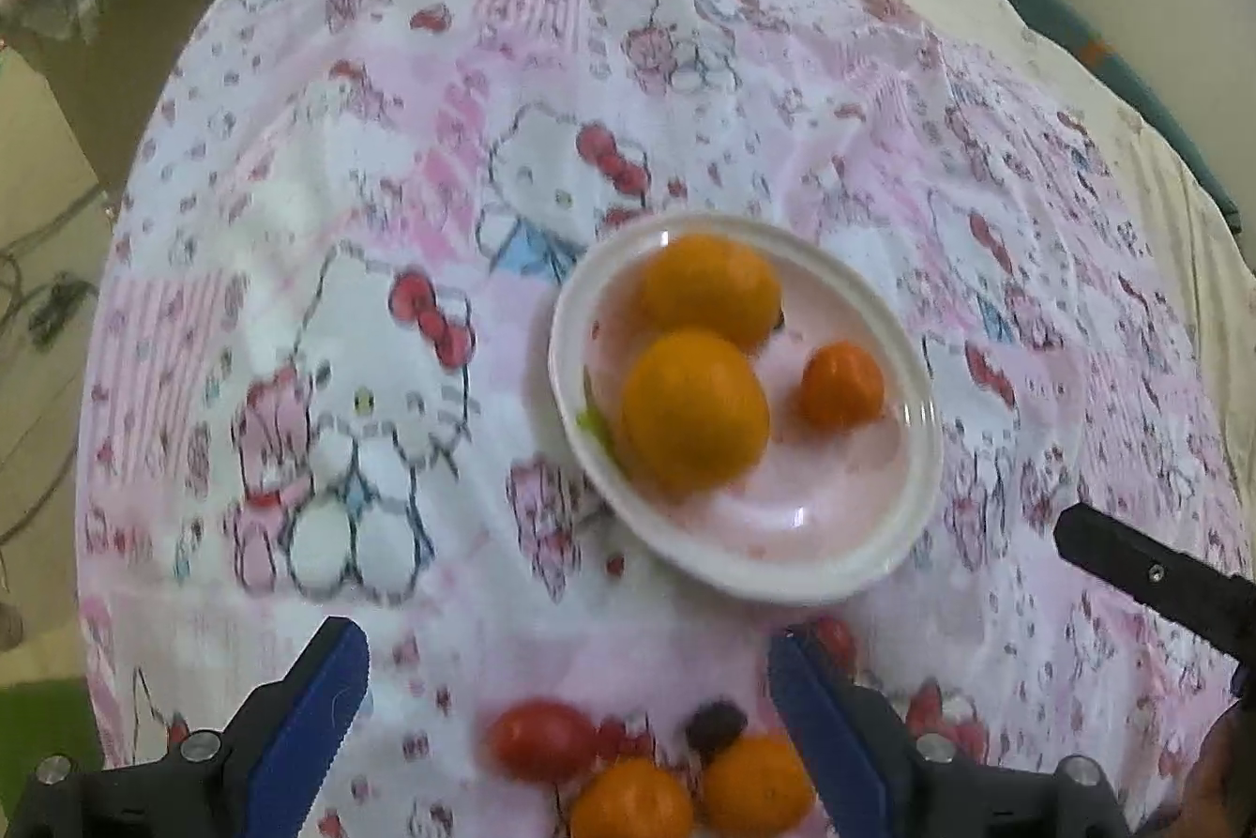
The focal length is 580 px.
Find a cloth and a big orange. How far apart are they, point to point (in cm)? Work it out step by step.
Cloth: pixel (450, 81), depth ≈ 27.8 cm
Big orange: pixel (695, 411), depth ≈ 19.9 cm
Difference across the image ≈ 23.7 cm
Depth difference = 27.8 - 19.9 = 7.9 cm
Total distance = sqrt(difference across the image^2 + depth difference^2) = sqrt(23.7^2 + 7.9^2) = 25.0 cm
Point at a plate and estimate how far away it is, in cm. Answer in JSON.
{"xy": [831, 512], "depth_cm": 24.9}
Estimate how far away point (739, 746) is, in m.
0.196
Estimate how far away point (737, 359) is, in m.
0.211
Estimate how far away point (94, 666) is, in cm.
19.6
